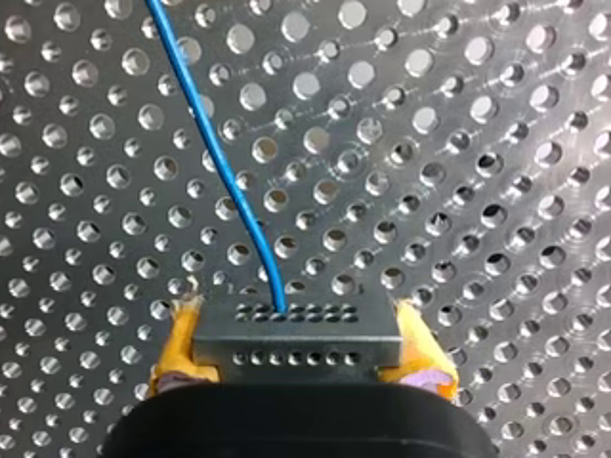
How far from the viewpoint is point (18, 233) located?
23.9 centimetres

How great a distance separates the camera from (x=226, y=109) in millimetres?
214

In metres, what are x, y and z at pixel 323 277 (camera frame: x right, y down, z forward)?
(0.007, 0.020, 0.235)

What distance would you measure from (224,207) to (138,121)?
46 millimetres

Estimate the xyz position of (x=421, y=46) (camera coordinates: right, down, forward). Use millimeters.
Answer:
(40, -63, 202)

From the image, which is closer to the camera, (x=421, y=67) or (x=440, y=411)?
(x=440, y=411)

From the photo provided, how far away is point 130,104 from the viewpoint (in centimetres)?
21.6

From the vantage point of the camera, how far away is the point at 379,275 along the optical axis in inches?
9.16

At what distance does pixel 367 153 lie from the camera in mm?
216

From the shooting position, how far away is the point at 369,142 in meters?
0.21

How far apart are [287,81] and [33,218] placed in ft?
0.39

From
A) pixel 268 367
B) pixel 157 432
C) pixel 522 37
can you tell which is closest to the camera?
pixel 157 432

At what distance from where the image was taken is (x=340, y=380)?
11.4cm

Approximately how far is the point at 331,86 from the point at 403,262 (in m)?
0.07

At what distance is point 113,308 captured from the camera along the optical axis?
0.25m

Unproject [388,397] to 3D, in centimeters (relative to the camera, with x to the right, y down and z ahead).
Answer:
(1.2, 2.4, 8.2)

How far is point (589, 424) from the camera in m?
0.25

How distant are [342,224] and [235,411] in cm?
15.1

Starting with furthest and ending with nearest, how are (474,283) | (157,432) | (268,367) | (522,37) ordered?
(474,283), (522,37), (268,367), (157,432)

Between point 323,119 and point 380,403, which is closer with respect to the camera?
point 380,403

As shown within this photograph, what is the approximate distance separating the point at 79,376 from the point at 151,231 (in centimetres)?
8.8

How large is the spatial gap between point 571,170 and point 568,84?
3.1 centimetres

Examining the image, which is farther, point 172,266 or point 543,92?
point 172,266
